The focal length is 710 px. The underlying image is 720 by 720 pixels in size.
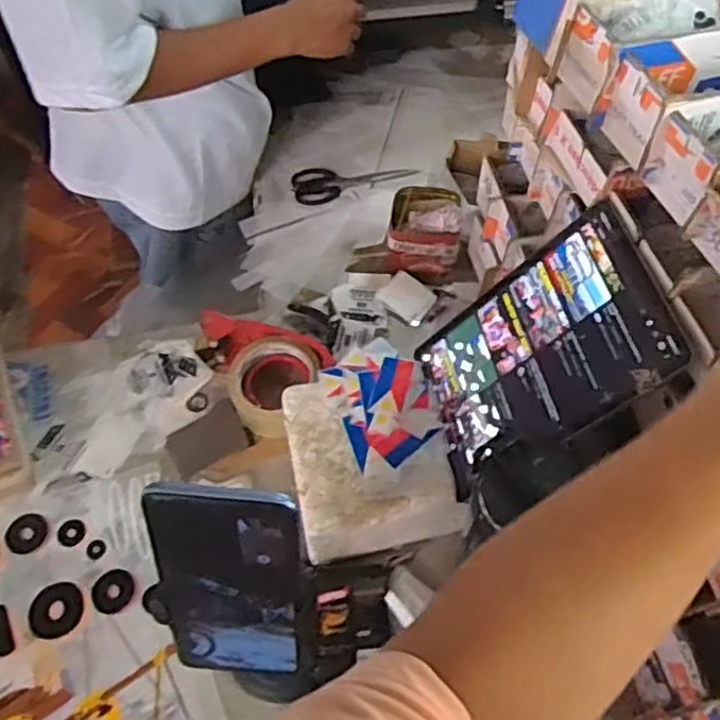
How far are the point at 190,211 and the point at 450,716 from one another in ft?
2.554

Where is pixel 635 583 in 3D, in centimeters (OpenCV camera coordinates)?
(12.3, 9.7, 31.8)

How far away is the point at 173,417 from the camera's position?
0.805 m

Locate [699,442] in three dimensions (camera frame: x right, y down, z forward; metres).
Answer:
(0.148, 0.035, 0.304)

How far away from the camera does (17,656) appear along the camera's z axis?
693 mm

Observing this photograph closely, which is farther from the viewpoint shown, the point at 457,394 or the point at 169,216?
the point at 169,216

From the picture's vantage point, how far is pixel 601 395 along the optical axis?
0.543 metres

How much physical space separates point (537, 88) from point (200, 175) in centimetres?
47.0

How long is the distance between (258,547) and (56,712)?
1.355 ft

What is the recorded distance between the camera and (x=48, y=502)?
0.767 m

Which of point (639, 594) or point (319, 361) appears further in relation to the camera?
point (319, 361)

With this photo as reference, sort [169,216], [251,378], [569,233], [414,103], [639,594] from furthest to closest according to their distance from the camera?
[414,103] > [169,216] > [251,378] > [569,233] > [639,594]

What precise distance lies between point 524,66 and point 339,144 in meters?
0.484

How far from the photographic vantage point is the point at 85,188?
3.121 ft

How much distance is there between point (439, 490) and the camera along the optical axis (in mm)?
640

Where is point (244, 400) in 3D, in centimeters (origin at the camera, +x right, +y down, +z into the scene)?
(-12.2, 4.0, 79.5)

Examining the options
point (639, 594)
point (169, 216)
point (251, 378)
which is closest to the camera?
point (639, 594)

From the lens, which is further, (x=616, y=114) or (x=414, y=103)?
(x=414, y=103)

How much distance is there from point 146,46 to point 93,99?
78mm

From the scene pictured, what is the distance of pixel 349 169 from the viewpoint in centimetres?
106.4

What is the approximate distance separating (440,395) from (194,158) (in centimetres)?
46.8

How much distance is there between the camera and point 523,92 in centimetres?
67.0

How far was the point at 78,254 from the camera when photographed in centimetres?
203.1
